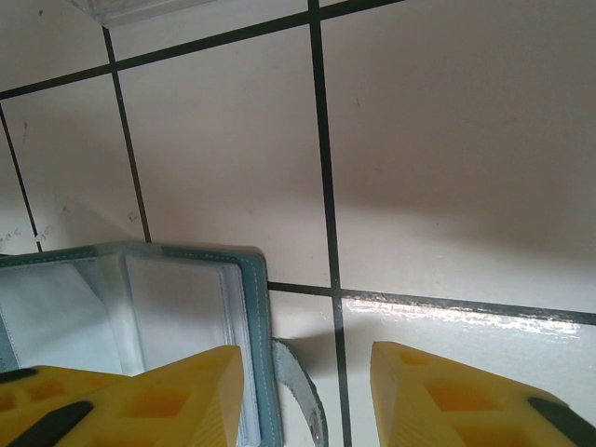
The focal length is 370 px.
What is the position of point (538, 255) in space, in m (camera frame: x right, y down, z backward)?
(0.074, 0.009, -0.112)

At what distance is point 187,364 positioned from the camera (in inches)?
3.05

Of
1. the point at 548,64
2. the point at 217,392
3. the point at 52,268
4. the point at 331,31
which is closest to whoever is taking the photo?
the point at 217,392

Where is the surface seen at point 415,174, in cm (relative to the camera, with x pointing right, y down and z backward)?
(3.9, -1.7, -12.1)

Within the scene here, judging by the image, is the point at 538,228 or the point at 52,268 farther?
the point at 52,268

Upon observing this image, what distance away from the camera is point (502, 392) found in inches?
2.49

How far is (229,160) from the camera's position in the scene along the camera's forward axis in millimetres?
152

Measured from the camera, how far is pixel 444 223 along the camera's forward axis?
12.1 cm

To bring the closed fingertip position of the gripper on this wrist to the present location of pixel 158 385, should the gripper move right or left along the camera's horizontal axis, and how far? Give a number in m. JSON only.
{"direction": "left", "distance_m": 0.029}

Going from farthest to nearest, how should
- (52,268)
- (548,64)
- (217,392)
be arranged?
(52,268) → (548,64) → (217,392)

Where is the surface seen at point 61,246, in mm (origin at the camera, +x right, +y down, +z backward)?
(-143, 11, -221)

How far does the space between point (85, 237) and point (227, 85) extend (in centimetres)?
13.0

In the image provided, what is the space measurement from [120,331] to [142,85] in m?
0.128

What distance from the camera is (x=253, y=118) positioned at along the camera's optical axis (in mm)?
142

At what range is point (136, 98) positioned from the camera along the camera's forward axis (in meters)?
0.165

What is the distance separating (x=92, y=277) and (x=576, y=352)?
21.4 centimetres

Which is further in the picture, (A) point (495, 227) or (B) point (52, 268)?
(B) point (52, 268)

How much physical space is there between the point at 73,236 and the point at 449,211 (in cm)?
20.4

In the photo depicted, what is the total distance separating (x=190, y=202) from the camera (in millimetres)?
167

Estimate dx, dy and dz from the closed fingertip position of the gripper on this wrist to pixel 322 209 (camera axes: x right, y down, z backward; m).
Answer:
(0.007, -0.041, -0.046)

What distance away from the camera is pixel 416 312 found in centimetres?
13.4

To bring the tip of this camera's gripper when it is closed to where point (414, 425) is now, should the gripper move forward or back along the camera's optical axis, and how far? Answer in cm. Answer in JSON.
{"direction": "back", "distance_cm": 3.4}

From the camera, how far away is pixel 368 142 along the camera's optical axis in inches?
4.93

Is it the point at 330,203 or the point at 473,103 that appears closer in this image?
the point at 473,103

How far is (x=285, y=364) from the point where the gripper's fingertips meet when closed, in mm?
75

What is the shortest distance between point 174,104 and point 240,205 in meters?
0.052

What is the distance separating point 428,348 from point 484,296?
2.9cm
